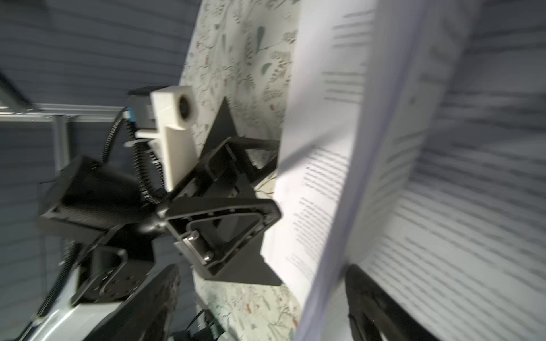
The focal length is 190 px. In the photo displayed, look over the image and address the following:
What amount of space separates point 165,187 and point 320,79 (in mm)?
175

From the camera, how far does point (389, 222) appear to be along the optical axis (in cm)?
13.9

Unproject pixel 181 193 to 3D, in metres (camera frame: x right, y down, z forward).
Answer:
(-0.076, 0.024, 0.179)

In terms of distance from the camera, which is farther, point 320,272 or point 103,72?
point 103,72

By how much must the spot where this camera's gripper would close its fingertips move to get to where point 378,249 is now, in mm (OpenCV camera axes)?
(90, 10, 53)

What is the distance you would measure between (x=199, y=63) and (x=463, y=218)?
1.647 feet

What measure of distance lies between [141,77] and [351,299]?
805mm

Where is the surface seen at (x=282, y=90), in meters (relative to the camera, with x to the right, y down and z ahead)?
(0.022, -0.082, 0.222)

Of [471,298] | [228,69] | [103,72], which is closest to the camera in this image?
[471,298]

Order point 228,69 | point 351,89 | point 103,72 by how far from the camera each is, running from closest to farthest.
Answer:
point 351,89 < point 228,69 < point 103,72

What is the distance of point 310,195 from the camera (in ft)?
0.66

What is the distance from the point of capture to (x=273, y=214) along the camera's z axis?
0.14 metres

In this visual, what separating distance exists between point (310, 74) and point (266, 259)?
0.24 m

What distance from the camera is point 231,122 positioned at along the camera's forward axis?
0.35 metres

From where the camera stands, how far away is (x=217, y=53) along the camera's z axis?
1.199 ft

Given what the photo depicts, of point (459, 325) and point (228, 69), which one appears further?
point (228, 69)

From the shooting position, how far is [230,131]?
0.35 metres

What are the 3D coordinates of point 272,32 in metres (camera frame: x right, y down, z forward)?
(0.011, -0.148, 0.226)

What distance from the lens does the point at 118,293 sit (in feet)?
0.73

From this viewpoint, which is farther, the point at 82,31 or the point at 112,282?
the point at 82,31

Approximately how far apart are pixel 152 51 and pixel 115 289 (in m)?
0.58

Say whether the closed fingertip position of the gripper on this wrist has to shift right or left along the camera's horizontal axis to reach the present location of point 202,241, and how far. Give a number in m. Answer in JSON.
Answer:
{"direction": "left", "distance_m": 0.046}

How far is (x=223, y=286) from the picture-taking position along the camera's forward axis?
0.49m

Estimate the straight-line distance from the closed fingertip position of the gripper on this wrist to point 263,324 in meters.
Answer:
0.31

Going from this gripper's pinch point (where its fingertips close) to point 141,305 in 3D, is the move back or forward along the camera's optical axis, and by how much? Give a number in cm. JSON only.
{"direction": "back", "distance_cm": 2.6}

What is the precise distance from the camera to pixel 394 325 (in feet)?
0.20

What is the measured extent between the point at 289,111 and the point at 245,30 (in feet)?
0.49
